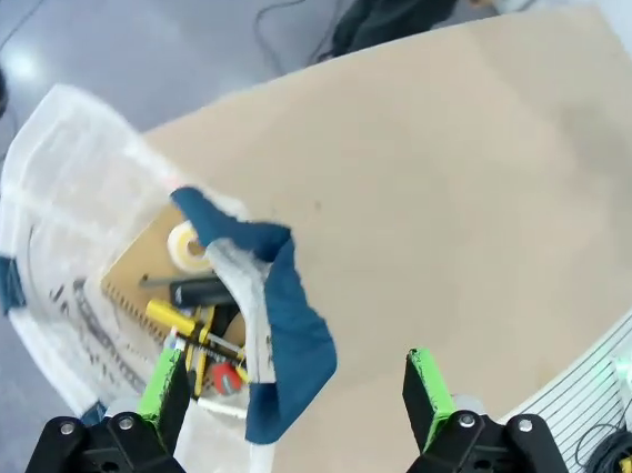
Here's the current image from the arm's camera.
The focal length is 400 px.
Guess how far the point at (23, 0) is from the lens.
Roughly 1047 millimetres.
Estimate the camera's range to the point at (438, 124).
I'd estimate 497 millimetres.
Could you estimate how far the point at (340, 183) is from the camera?
Somewhere near 476 millimetres.
